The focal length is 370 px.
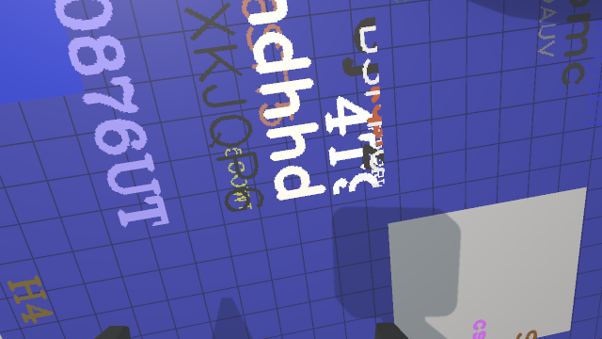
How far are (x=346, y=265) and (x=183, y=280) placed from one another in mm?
81

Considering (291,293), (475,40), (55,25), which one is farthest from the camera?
(291,293)

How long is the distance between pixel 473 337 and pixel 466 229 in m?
0.072

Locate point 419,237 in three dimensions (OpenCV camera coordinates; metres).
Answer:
(0.061, 0.035, 0.192)

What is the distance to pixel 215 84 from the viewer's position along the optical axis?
156mm

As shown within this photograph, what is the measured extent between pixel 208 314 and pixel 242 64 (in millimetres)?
124

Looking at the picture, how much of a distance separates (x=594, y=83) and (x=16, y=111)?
258 millimetres

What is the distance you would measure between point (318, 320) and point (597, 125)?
17.4 centimetres

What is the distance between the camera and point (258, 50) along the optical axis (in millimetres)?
155

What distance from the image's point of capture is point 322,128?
16.8 cm

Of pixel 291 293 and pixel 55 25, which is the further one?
pixel 291 293

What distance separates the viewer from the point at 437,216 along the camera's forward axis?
0.622ft

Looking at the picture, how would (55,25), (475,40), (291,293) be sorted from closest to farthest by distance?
1. (55,25)
2. (475,40)
3. (291,293)

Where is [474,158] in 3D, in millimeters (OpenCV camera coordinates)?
(85, -5, 183)

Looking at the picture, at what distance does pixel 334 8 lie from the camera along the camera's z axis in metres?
0.154

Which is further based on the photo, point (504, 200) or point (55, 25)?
point (504, 200)

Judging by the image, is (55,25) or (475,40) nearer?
(55,25)

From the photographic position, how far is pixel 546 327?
0.730ft

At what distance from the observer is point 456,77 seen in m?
0.170

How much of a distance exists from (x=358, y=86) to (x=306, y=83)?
2.4 cm

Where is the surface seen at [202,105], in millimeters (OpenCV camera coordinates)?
(-42, -27, 158)

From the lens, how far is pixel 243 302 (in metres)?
0.189

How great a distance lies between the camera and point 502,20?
0.165 meters
